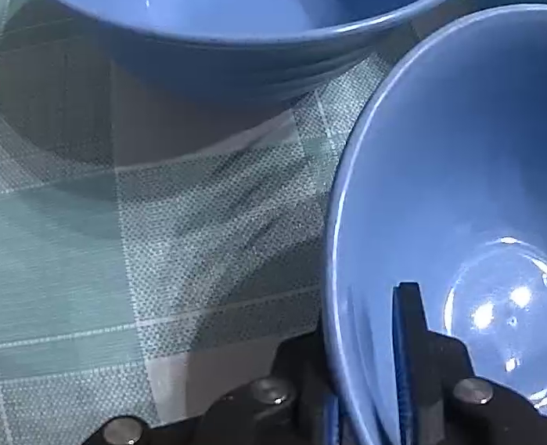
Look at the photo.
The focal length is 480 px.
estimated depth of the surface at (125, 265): 17.2 cm
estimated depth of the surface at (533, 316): 16.0 cm
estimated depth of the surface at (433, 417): 7.3 cm
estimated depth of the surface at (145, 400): 15.6 cm
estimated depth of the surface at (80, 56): 20.1 cm
